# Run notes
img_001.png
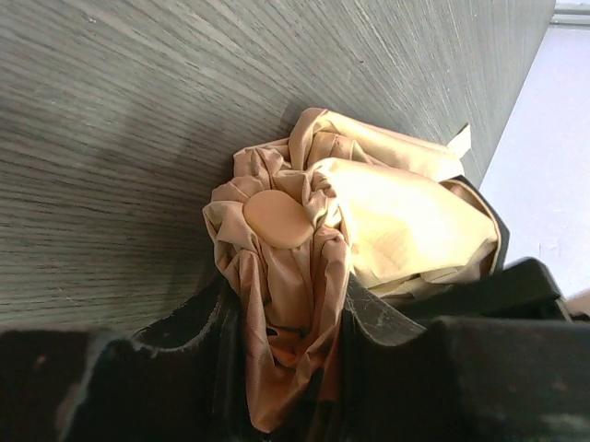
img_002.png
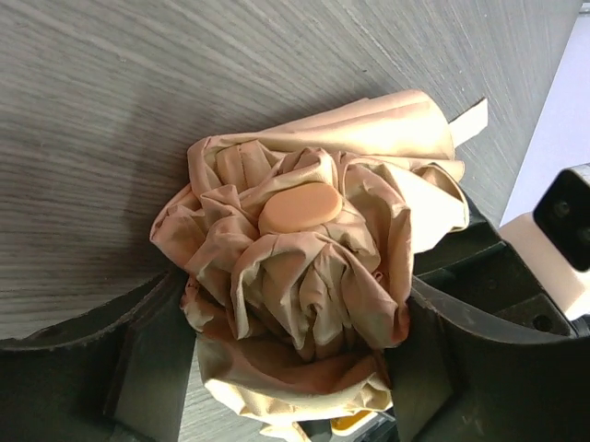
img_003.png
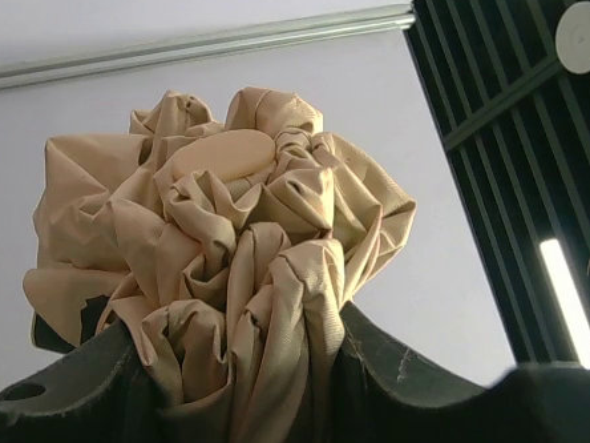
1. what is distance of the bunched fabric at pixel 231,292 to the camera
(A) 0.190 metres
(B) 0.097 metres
B
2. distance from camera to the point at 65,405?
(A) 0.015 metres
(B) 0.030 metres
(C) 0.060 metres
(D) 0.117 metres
C
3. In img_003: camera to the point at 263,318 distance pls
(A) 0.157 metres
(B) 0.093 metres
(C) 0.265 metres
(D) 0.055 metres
B
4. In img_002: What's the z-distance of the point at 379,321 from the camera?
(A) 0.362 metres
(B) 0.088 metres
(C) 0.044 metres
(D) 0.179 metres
B
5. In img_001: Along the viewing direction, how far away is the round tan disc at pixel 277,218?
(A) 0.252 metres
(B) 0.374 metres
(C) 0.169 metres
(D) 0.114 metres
D
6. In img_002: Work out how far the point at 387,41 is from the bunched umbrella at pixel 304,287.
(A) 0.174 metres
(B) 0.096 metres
A
